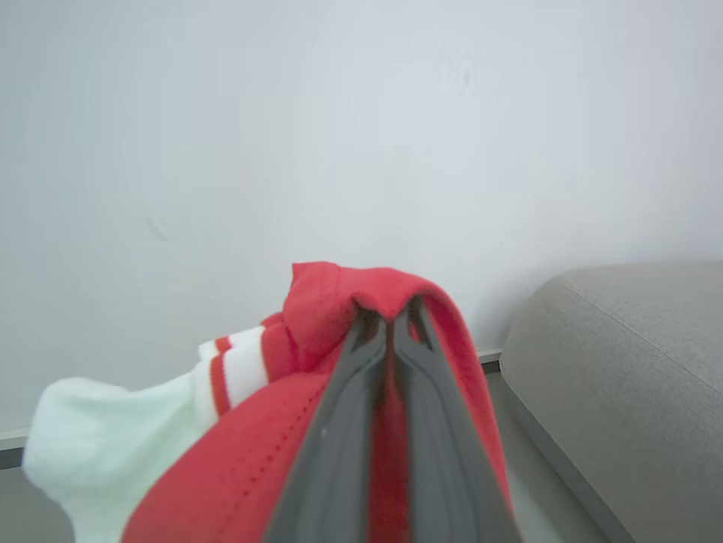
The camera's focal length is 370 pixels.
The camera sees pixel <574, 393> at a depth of 0.512 m.
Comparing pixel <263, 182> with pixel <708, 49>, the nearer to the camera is pixel <263, 182>.
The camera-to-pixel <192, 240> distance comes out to 0.474 m.
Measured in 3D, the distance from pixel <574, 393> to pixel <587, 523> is 0.212 m.
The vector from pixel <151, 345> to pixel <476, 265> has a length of 0.530 m.
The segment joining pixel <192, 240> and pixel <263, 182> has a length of 0.116 m.
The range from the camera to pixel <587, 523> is 0.514 m.
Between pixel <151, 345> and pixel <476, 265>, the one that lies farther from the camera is pixel <476, 265>.
